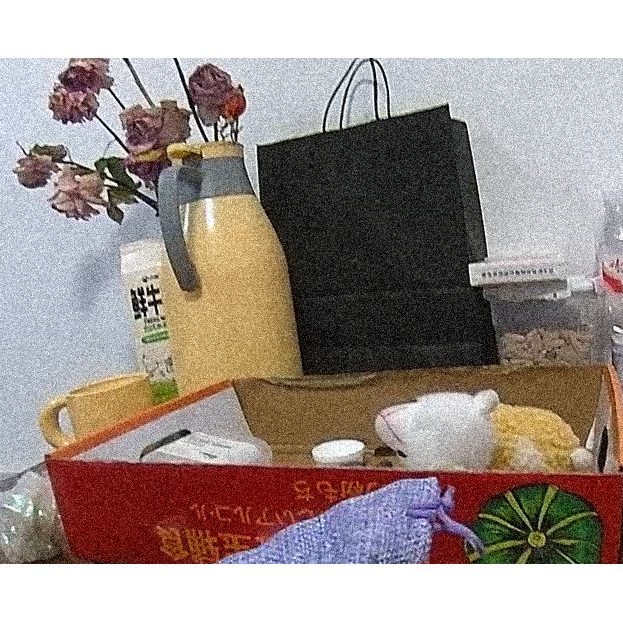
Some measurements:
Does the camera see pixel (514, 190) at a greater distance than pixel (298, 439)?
yes
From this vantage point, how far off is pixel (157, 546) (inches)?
roughly 12.3 in
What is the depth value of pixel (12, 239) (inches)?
roughly 43.6 in
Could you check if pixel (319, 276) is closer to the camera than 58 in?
yes
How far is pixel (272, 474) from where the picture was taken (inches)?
roughly 10.6 in
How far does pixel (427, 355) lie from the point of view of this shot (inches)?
roughly 26.0 in
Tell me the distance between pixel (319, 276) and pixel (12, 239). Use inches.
roughly 28.5 in
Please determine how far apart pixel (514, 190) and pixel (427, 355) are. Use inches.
roughly 9.6 in
